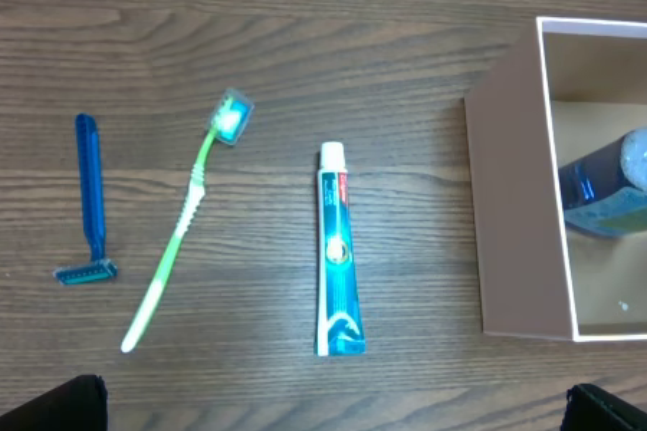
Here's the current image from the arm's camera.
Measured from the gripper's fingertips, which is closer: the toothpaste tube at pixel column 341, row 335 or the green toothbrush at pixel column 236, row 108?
toothpaste tube
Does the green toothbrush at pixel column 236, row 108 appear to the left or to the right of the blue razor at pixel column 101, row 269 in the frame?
right
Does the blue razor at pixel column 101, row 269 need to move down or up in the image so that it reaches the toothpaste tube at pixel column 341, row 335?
down
